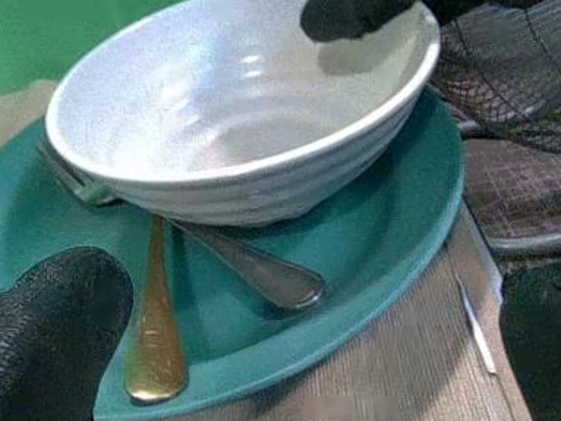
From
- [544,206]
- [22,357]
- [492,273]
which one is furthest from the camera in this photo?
[544,206]

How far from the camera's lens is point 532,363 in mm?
89

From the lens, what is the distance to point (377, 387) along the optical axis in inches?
7.12

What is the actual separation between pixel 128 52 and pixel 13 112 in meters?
0.161

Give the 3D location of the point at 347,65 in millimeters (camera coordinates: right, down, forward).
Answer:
(29, -62, 258)

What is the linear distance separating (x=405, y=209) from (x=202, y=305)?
0.266 ft

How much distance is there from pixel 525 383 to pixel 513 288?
1.5 centimetres

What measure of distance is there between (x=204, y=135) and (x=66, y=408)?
212mm

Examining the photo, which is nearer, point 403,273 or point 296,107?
point 403,273

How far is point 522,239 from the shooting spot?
1.874ft

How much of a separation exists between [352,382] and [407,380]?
1.7cm

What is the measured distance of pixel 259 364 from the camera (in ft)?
0.554

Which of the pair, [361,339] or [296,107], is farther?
[296,107]

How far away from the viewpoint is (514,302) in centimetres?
9.5

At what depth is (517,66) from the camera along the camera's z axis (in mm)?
545

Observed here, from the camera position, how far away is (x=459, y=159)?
210mm

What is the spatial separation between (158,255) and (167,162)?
55 mm

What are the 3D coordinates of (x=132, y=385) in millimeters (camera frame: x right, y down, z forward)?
(-43, 51, 171)

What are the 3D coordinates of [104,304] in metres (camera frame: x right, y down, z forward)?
(-0.027, 0.014, 0.089)

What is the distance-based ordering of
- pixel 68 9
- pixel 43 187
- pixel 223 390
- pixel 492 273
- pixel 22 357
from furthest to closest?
pixel 68 9 → pixel 43 187 → pixel 492 273 → pixel 223 390 → pixel 22 357

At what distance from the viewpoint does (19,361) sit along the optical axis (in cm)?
6.5

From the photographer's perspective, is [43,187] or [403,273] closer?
[403,273]

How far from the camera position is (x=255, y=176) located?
17.2cm
